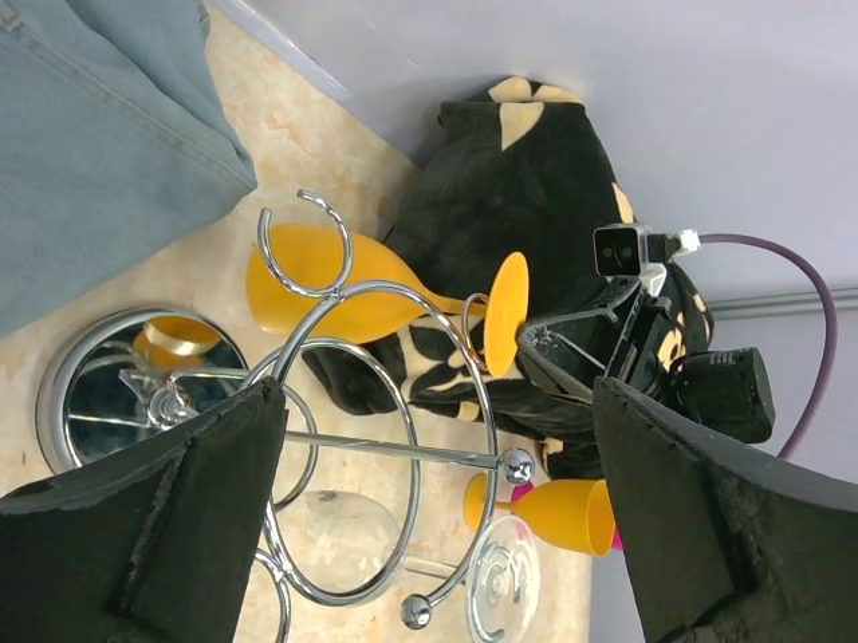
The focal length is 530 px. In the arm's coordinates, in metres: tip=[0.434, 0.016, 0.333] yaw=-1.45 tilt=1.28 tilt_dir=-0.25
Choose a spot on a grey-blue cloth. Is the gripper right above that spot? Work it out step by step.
Grey-blue cloth: at (124, 157)
Where the gripper would land: (96, 419)
Error right in the image ~ -0.015 m (as if seen from straight overhead; perspective puts the point's pixel right of the landing spot)
Error up in the image ~ 0.171 m
Image right, in the arm's axes = (cos(yaw), sin(yaw)) = (cos(-1.45), sin(-1.45)) = (0.121, -0.993)
Image up, in the arm's axes = (-sin(yaw), cos(yaw)) = (0.993, 0.121)
Move = error right * image right + error up * image up = -0.015 * (0.121, -0.993) + 0.171 * (0.993, 0.121) = (0.168, 0.036) m
New position = tip + move = (0.434, 0.016) + (0.168, 0.036) = (0.602, 0.052) m
Distance to move = sqrt(0.168**2 + 0.036**2) = 0.172 m
Lined up (within 0.02 m)? 0.172 >= 0.02, so no
